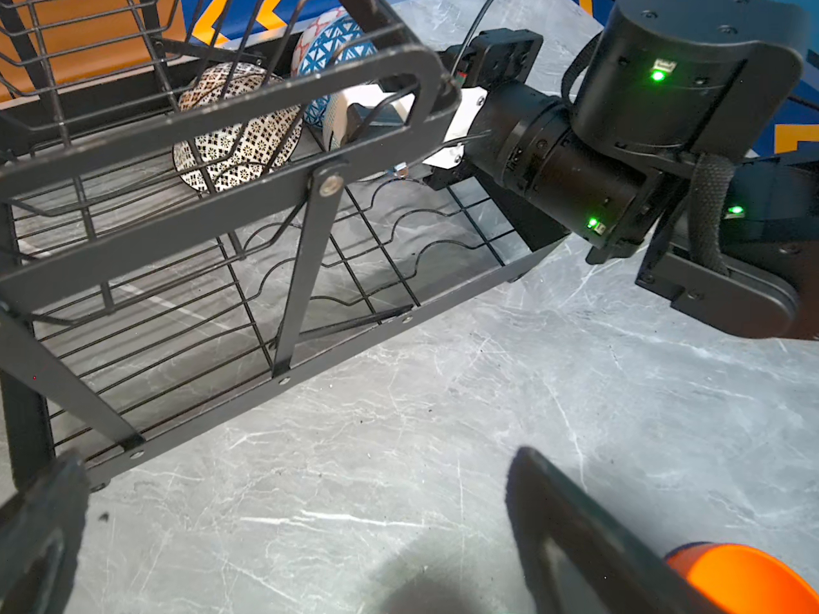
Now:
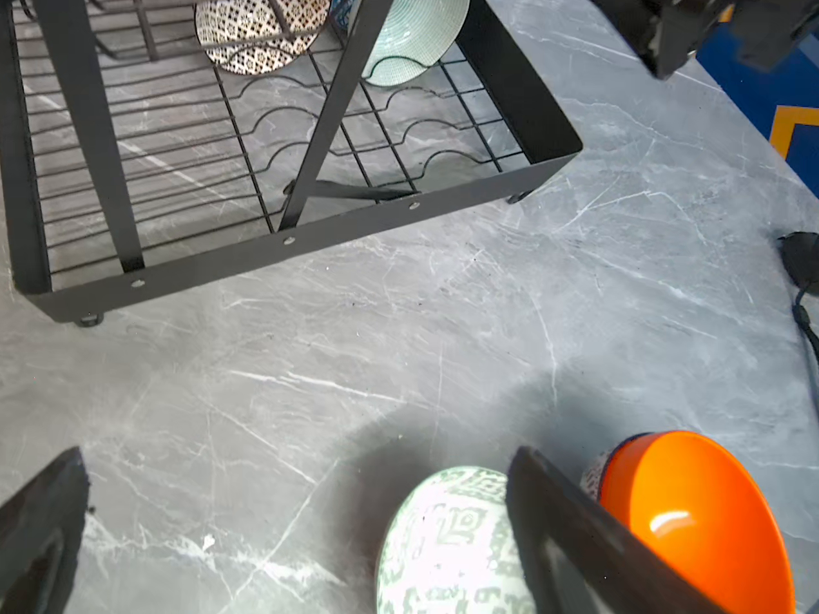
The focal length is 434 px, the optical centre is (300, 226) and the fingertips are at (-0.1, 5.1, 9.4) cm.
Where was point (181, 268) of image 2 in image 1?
[180, 430]
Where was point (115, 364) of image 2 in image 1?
[125, 528]
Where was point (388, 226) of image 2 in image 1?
[385, 338]
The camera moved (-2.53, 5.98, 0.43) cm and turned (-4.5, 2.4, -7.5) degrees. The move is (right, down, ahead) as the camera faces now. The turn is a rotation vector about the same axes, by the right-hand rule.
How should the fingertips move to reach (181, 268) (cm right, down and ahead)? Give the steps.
In image 1: (180, 430)
Lens distortion: small, but non-square pixels can throw off triangulation
Depth ≈ 25.8 cm
Right of the camera = (x − centre x) × depth / focal length = (181 − 300) × 25.8 / 434 = -7.1 cm
Down from the camera = (y − centre y) × depth / focal length = (268 − 226) × 25.8 / 434 = 2.5 cm
From the fingertips = (right, down, depth) − fingertips = (-7.1, 2.5, 25.8) − (-0.1, 5.1, 9.4) = (-7.0, -2.6, 16.4) cm
Is that point where the fingertips would close? no
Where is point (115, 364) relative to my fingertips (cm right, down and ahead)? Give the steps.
In image 1: (125, 528)
Lens distortion: small, but non-square pixels can throw off triangulation
Depth ≈ 28.6 cm
Right of the camera ≈ -12.2 cm
Down from the camera ≈ 8.5 cm
From the fingertips = (right, down, depth) − fingertips = (-12.2, 8.5, 28.6) − (-0.1, 5.1, 9.4) = (-12.1, 3.4, 19.2) cm
Is that point where the fingertips would close? no
